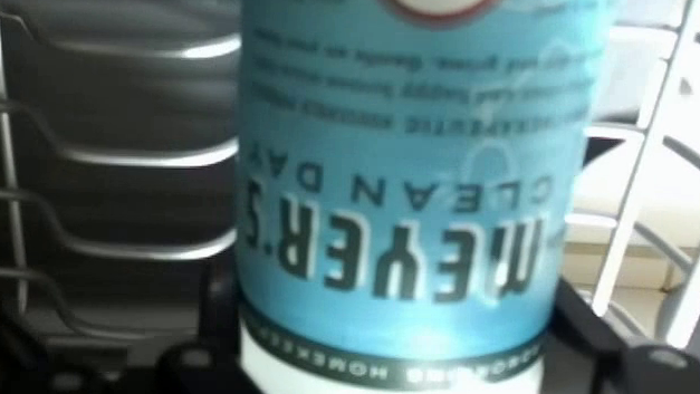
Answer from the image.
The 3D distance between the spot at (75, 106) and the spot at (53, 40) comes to 2.2 cm.
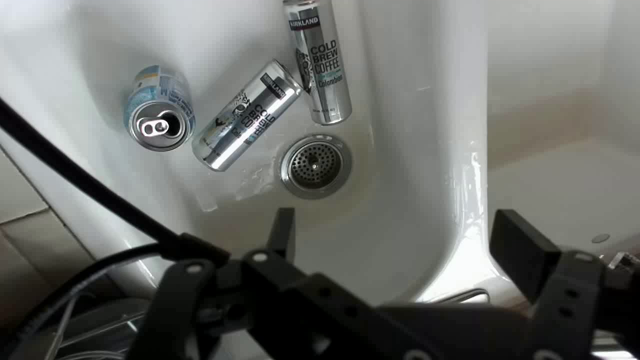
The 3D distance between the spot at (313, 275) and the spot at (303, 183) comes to 48.6 cm.
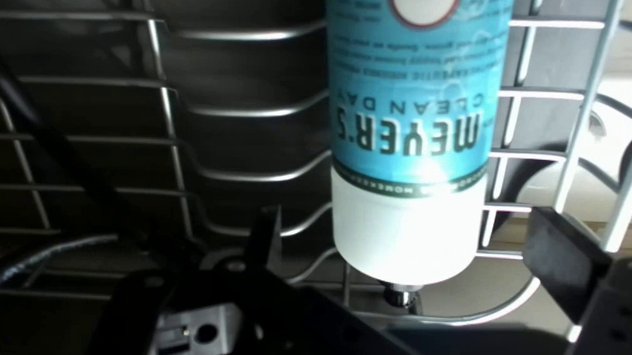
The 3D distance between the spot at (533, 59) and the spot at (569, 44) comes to 1.6 cm.
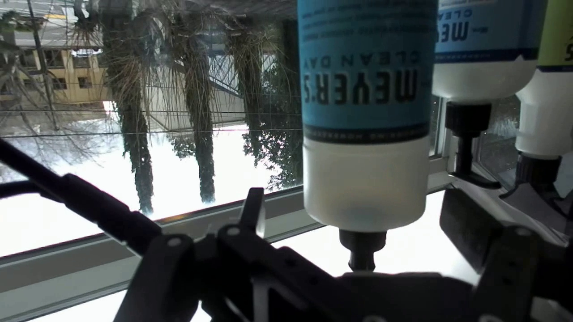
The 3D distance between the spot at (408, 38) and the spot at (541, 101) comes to 22.6 cm.
